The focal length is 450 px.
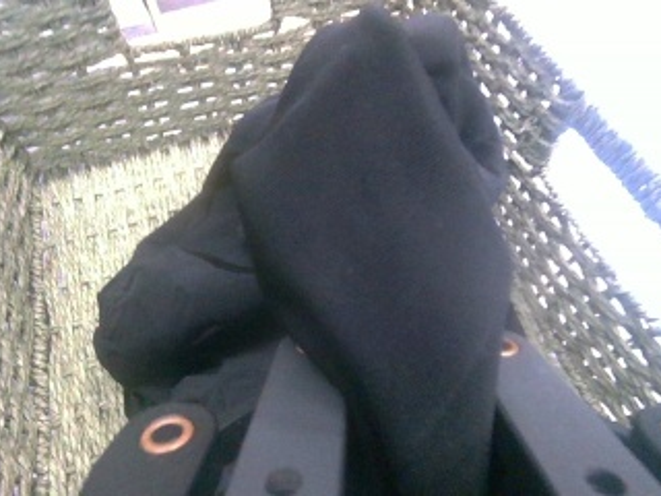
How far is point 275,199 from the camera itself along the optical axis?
0.073 meters

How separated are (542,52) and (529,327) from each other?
0.135 m

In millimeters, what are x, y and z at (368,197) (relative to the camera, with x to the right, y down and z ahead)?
(6, -8, 68)

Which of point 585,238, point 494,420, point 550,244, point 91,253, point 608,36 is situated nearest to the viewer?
point 494,420

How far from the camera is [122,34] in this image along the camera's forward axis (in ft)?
0.769

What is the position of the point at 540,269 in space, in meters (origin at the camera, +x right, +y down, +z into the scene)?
(0.107, 0.011, 0.227)

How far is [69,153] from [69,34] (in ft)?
0.256

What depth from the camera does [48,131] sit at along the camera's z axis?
260 mm

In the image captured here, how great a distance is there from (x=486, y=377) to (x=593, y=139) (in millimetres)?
139

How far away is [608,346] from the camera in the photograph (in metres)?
0.195

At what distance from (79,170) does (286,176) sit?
26.1 centimetres

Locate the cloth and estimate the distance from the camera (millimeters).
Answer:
(383, 257), 67 millimeters

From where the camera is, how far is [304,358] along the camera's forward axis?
7.6 cm

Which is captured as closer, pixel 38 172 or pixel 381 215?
pixel 381 215

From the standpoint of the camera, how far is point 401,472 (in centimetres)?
6.4

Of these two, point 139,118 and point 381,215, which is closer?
point 381,215

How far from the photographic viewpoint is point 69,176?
0.280 meters

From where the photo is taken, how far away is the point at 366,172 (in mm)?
68
